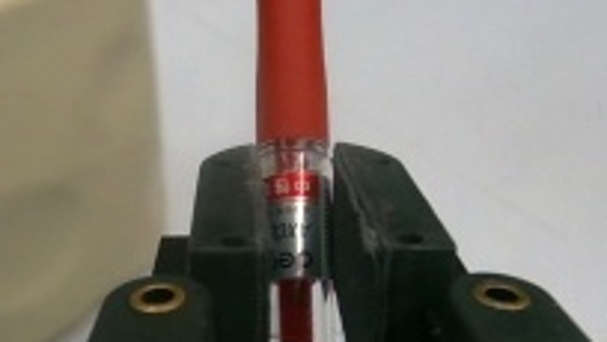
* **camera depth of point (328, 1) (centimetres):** 34
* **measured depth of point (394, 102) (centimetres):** 28
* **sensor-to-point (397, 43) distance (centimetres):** 32
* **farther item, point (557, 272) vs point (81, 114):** point (557, 272)
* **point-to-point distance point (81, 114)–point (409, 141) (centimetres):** 16
